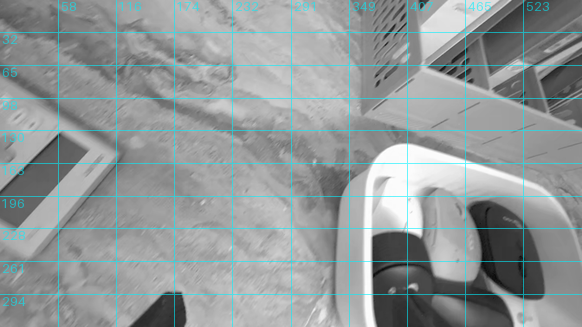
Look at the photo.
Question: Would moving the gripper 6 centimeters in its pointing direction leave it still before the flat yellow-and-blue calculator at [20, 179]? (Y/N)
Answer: Y

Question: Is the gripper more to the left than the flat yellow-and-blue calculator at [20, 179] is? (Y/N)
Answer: N

